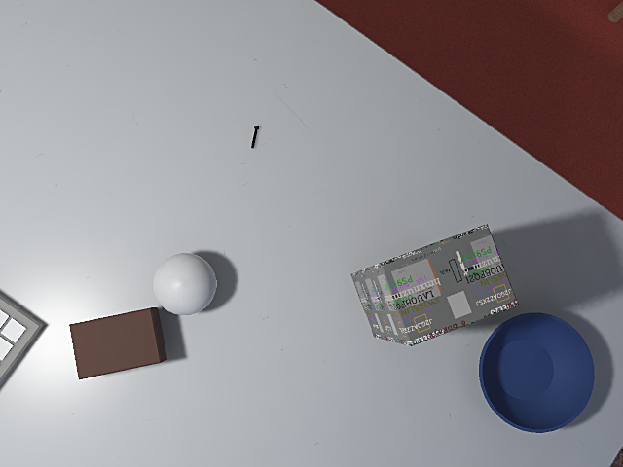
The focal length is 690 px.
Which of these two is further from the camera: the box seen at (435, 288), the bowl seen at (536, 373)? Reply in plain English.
the bowl

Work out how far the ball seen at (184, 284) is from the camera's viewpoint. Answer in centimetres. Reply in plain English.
The depth is 59.9 centimeters.

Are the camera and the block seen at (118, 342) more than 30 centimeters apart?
Yes.

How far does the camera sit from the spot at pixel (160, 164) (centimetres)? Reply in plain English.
Roughly 66.6 centimeters.

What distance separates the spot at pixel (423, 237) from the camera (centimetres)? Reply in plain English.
The depth is 67.7 centimeters.

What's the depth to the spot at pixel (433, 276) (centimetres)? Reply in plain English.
Maybe 50.4 centimeters.

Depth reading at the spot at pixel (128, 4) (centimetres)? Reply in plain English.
I'd say 68.1 centimeters.

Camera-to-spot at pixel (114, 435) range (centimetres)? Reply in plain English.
The spot at pixel (114, 435) sits about 63.5 centimeters away.

